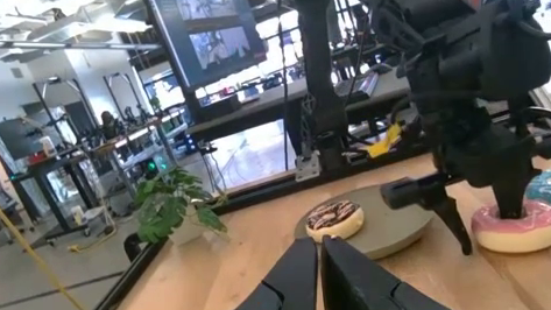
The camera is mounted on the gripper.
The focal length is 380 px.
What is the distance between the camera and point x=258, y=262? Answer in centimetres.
52.6 centimetres.
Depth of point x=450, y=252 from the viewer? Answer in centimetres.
40.2 centimetres.
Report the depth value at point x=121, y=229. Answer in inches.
138.3 inches.
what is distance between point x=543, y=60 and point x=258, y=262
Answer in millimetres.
400 millimetres.
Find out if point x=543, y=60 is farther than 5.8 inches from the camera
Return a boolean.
True
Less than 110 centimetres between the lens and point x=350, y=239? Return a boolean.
True
